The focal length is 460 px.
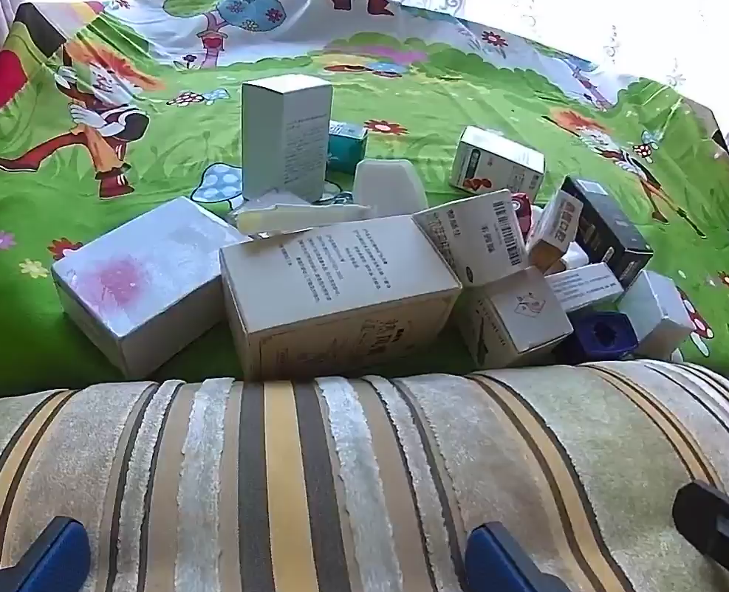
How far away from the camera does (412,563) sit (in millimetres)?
93

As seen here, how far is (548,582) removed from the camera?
0.075 m

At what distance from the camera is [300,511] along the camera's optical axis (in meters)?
0.100

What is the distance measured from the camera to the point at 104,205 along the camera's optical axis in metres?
0.279

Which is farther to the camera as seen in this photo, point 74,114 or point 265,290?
point 74,114

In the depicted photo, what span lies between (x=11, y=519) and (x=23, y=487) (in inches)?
0.45

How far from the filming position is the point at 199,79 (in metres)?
0.456

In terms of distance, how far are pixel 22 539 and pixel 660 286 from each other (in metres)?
0.349

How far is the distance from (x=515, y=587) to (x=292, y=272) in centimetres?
14.3

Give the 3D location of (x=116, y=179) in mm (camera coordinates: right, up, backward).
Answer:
(-180, 97, -302)

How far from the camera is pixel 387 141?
1.262 ft

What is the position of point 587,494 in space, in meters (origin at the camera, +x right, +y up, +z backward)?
(0.067, -0.052, -0.111)

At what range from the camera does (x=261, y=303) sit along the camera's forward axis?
17.4 cm

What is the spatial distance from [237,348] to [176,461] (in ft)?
0.285

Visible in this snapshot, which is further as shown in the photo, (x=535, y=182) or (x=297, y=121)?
(x=535, y=182)

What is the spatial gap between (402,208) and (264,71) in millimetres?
334

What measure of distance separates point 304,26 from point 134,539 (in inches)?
26.55

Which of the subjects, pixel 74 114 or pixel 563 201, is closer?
pixel 563 201

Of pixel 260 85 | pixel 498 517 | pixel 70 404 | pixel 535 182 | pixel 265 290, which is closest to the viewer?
pixel 498 517

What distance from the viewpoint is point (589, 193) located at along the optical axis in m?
0.321

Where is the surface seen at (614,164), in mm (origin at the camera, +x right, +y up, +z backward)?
(312, 175, -488)

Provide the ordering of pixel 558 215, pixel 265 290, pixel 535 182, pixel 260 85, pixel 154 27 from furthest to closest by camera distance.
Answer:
pixel 154 27
pixel 535 182
pixel 260 85
pixel 558 215
pixel 265 290

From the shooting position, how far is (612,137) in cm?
56.6
